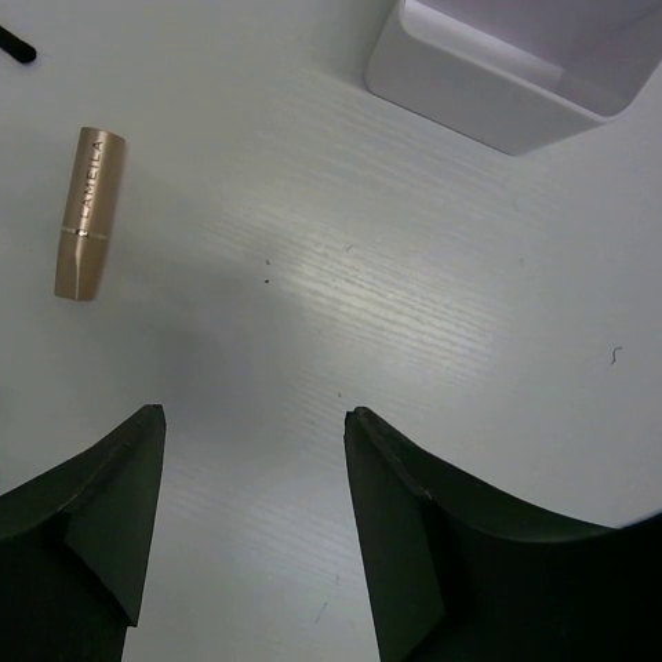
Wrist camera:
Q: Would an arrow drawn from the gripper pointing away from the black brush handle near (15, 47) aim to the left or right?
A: Right
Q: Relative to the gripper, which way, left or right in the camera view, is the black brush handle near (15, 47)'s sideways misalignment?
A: Left
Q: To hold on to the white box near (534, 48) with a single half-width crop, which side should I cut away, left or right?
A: Left
